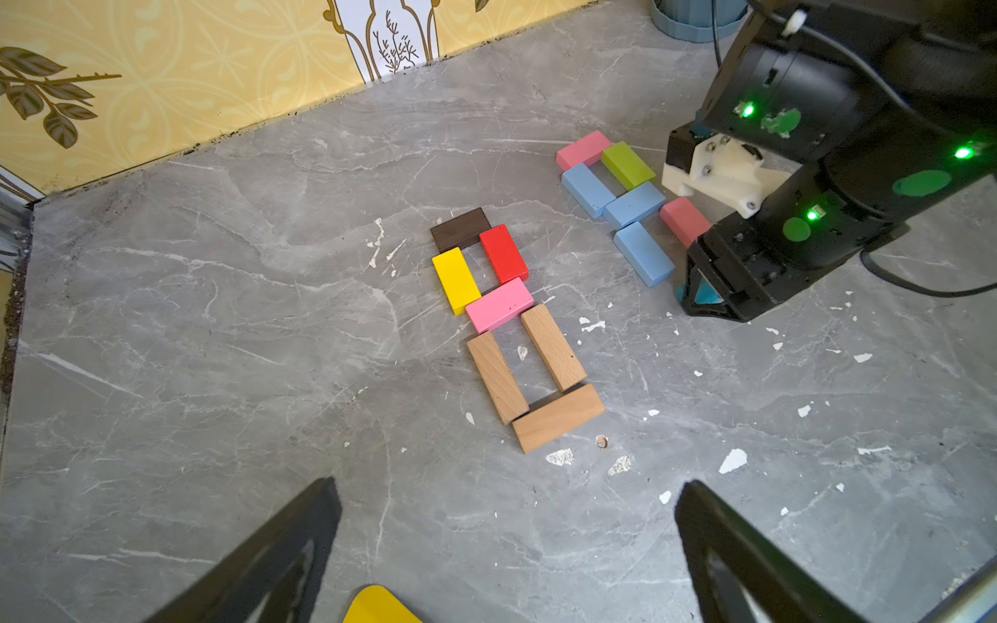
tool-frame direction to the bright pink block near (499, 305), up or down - down
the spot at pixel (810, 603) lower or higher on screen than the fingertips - lower
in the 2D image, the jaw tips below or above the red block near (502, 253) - below
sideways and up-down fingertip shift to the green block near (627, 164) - right by 13.9cm, up by 4.0cm
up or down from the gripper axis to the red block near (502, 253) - down
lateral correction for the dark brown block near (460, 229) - left by 4.3cm
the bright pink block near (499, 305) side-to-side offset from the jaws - left by 0.2cm
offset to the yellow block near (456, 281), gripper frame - left by 4.4cm, down by 5.0cm, forward by 24.9cm
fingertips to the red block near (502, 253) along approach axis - 26.9cm
